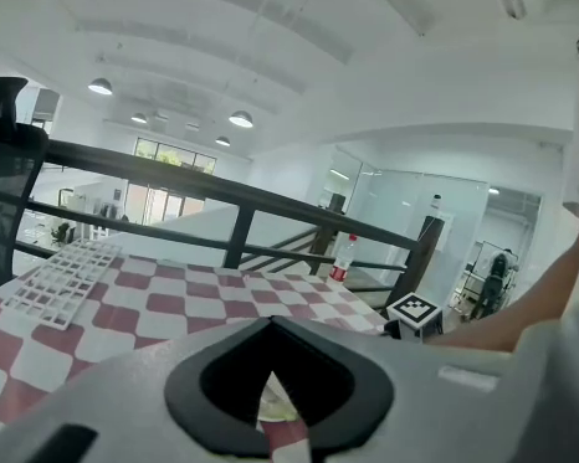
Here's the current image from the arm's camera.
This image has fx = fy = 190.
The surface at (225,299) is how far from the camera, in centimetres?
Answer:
45 centimetres
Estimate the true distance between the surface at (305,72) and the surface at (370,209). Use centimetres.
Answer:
324 centimetres
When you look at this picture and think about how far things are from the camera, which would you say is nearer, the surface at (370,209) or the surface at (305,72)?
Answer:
The surface at (305,72)
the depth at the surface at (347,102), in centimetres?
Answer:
258 centimetres
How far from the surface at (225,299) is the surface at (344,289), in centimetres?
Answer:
53 centimetres
